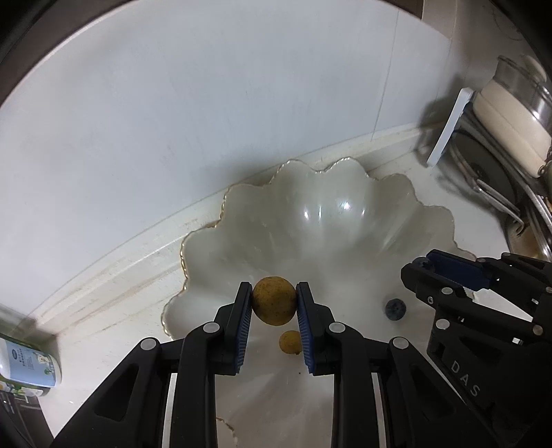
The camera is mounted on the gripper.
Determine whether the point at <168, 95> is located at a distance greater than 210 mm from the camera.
nope
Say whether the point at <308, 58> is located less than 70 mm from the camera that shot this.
nope
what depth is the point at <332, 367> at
about 63 mm
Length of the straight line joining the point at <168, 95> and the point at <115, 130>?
about 43 mm
